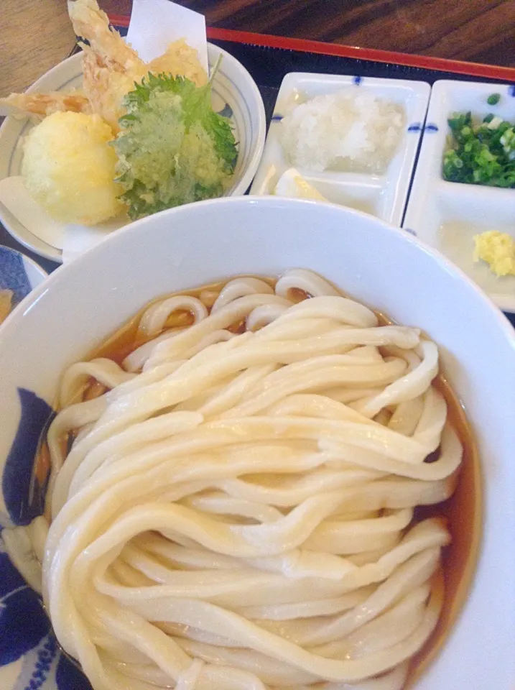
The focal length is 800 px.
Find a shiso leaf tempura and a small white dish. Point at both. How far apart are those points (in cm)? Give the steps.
Shiso leaf tempura: at (172, 145), depth ≈ 39.1 cm
Small white dish: at (351, 184), depth ≈ 41.3 cm
Gap across the image ≈ 9.2 cm
Depth gap = 41.3 − 39.1 = 2.2 cm
Total distance = √(gap across the image² + depth gap²) = √(9.2² + 2.2²) = 9.5 cm
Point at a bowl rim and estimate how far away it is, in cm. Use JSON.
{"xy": [284, 202], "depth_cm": 29.6}
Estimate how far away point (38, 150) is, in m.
0.40
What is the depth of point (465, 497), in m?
0.29
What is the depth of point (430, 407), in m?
0.30
